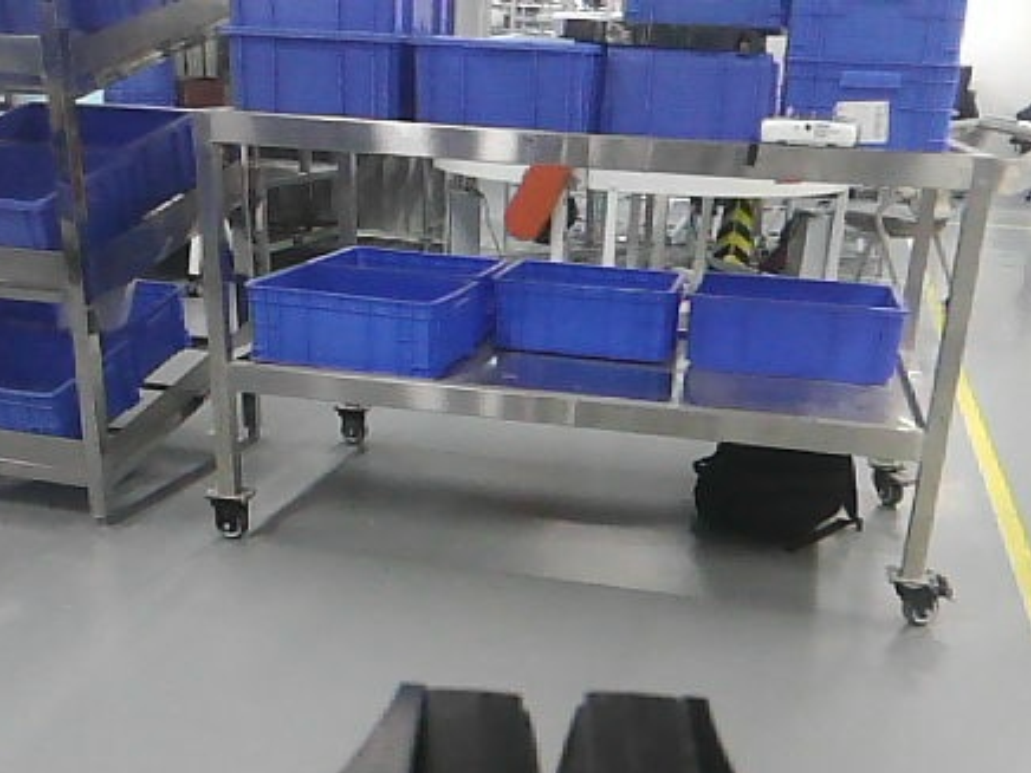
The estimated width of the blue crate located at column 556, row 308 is nineteen centimetres.
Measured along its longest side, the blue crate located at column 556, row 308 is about thirty-eight centimetres.
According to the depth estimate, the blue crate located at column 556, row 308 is two hundred forty-two centimetres from the camera.
